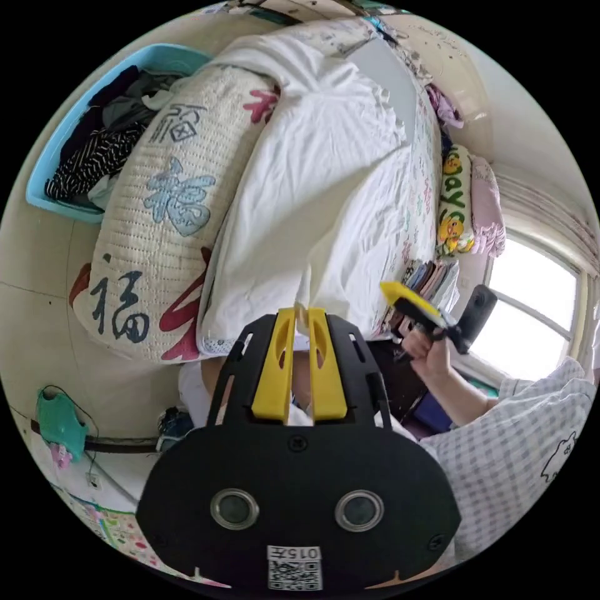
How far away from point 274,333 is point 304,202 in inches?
7.93

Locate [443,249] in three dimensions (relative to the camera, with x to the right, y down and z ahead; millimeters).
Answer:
(1122, -455, 1092)

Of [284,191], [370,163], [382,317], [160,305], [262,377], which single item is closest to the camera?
[262,377]

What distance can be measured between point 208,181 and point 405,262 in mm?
707

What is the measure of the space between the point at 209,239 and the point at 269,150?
13.1cm

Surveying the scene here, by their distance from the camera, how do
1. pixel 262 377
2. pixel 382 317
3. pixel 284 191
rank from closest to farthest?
pixel 262 377 < pixel 284 191 < pixel 382 317

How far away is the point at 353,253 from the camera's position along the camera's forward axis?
336 millimetres

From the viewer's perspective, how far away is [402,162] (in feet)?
1.218

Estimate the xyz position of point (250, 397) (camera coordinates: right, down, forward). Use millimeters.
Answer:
(-22, 37, 65)

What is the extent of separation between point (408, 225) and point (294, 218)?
546mm

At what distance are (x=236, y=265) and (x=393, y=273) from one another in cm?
55.1

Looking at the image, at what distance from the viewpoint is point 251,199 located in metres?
0.169

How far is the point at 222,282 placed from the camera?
178 millimetres

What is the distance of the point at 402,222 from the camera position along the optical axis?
1.536ft

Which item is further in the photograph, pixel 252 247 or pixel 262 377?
pixel 252 247

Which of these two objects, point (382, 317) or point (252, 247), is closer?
point (252, 247)

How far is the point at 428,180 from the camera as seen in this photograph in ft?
1.992

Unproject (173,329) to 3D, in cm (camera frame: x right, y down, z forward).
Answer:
(-14.7, 2.6, 16.6)

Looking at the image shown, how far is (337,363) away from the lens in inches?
3.20

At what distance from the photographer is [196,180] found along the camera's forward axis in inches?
5.26

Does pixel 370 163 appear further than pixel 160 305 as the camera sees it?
Yes

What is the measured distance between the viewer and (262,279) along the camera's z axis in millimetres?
219

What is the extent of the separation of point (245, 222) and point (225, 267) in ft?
0.180
